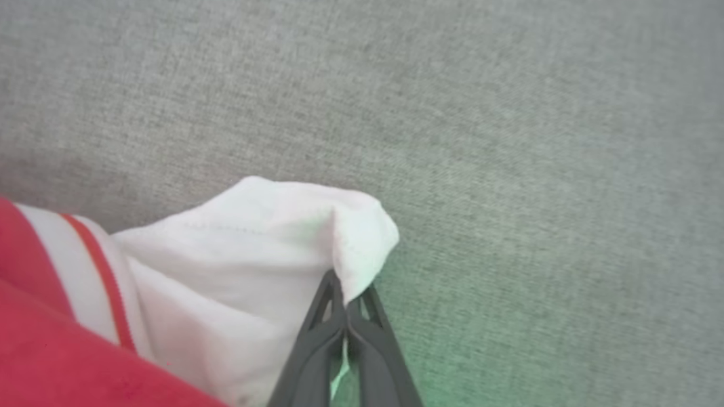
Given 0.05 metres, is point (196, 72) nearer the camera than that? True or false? False
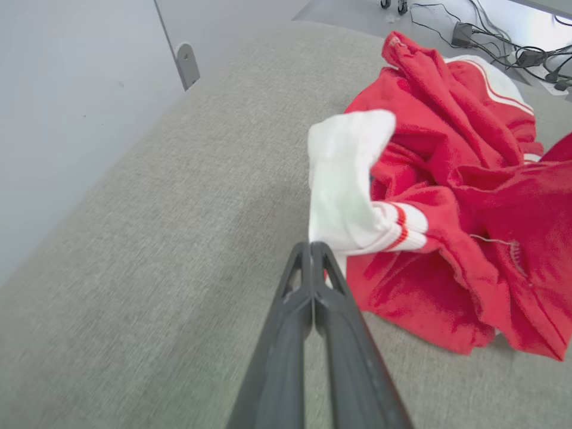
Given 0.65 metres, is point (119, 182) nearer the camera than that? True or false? True
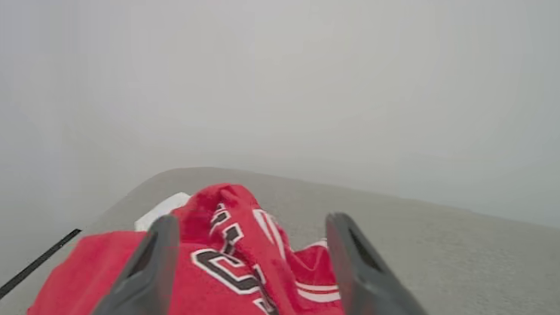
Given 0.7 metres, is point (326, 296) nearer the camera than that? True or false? True
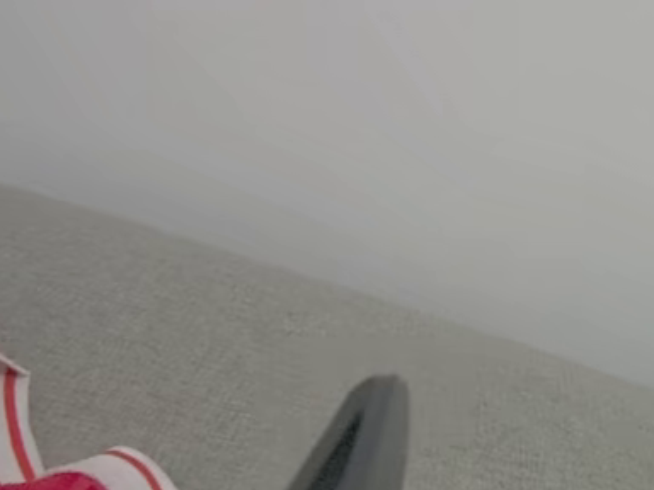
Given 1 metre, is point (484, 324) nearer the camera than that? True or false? True
